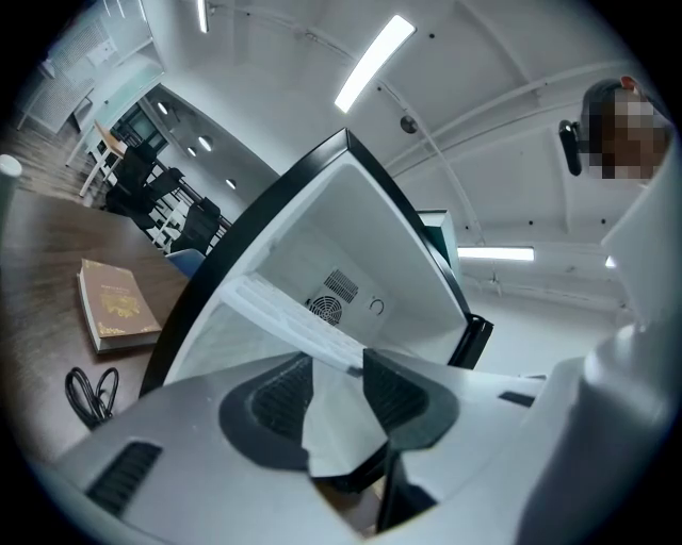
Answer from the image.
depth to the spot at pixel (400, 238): 7.9 inches
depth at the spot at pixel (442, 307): 10.8 inches
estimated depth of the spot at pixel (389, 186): 6.4 inches
